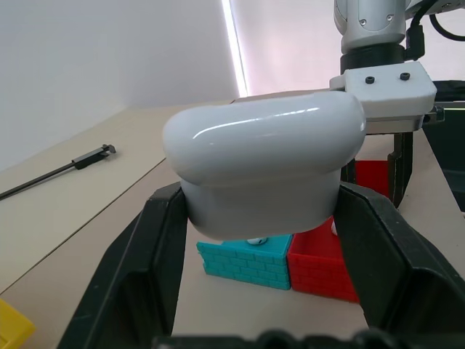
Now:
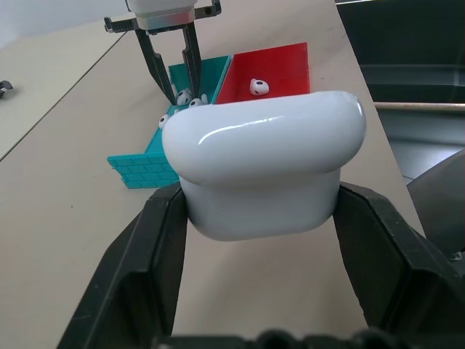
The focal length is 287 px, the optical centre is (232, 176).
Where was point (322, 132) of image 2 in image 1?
moved
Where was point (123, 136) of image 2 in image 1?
hidden
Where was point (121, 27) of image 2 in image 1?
hidden
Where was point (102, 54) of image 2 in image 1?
hidden
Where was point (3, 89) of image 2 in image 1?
[108, 152]
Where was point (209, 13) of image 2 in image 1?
hidden
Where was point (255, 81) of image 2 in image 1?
hidden
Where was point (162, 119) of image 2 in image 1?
hidden
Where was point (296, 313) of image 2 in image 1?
out of view
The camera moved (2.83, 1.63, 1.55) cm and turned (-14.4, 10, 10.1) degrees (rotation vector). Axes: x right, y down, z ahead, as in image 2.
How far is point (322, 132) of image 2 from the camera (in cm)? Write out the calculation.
Same point in image 1: it moved, so can't triangulate
Depth ≈ 6.8 cm
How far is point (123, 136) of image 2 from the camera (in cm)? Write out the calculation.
Same point in image 1: hidden, so can't triangulate
Depth ≈ 27.9 cm
